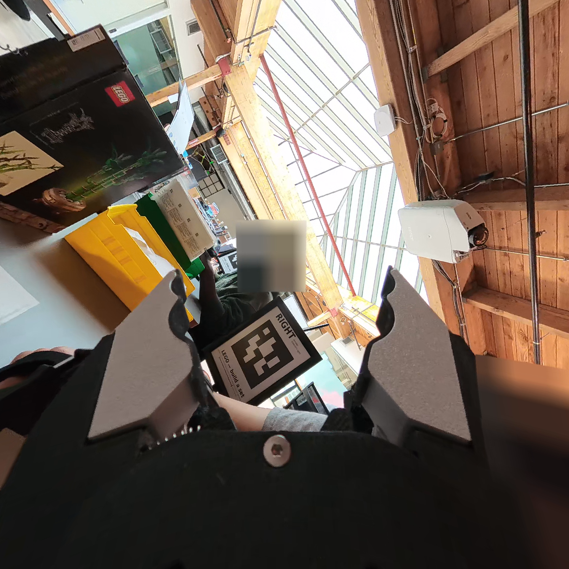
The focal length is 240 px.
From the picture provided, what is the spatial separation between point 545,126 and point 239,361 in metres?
2.76

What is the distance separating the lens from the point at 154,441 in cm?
6.2

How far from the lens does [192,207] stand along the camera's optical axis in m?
0.80

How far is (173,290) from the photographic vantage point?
109mm

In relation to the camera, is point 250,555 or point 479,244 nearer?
point 250,555

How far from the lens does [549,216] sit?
2.06 m

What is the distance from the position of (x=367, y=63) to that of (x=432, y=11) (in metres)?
2.62

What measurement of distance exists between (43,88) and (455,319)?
3903 millimetres

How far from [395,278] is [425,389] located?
0.06m

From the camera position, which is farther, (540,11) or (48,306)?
(540,11)

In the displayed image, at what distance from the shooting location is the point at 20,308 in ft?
0.97

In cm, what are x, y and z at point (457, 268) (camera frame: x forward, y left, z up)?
(291.4, -211.1, 19.4)

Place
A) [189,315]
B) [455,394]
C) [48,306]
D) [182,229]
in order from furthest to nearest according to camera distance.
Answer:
[182,229], [189,315], [48,306], [455,394]

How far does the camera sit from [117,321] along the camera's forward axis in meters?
0.47

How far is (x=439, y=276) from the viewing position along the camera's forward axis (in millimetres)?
2890

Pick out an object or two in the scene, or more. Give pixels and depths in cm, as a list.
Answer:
- marker card (261,351): 72.8 cm
- wooden ceiling (461,77): 210.6 cm
- yellow bin (117,246): 47.1 cm

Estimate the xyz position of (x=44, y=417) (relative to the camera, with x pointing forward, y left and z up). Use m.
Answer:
(0.060, 0.061, -0.033)

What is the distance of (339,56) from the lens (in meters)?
4.56
